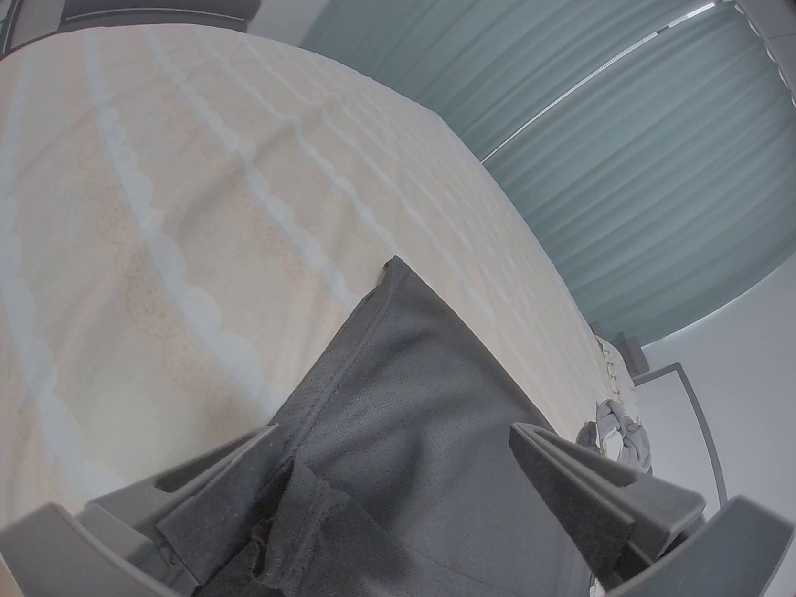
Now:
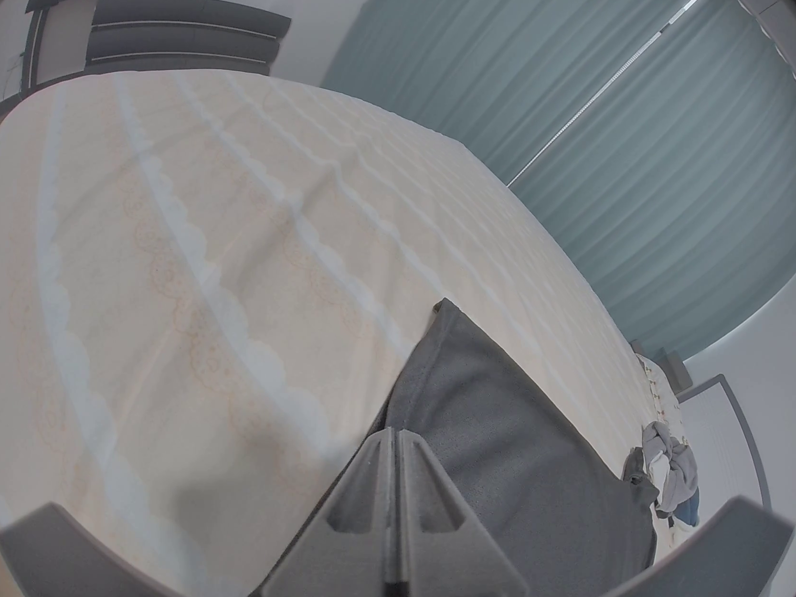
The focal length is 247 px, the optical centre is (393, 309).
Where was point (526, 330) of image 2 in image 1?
[482, 298]
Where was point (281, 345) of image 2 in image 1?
[218, 290]
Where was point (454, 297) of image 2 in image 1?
[406, 257]
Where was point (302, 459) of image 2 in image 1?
[234, 404]
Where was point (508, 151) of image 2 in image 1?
[485, 127]
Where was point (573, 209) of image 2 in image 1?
[545, 191]
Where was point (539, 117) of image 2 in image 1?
[520, 97]
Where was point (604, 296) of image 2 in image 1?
[568, 278]
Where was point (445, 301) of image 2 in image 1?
[396, 258]
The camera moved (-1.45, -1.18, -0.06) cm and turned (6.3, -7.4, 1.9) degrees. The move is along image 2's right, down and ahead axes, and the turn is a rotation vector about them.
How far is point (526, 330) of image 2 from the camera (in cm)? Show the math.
Same point in image 1: (482, 298)
Lens distortion: too large to triangulate
Depth: about 27.1 cm
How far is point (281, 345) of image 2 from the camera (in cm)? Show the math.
Same point in image 1: (218, 290)
Lens distortion: too large to triangulate
Depth: about 11.2 cm
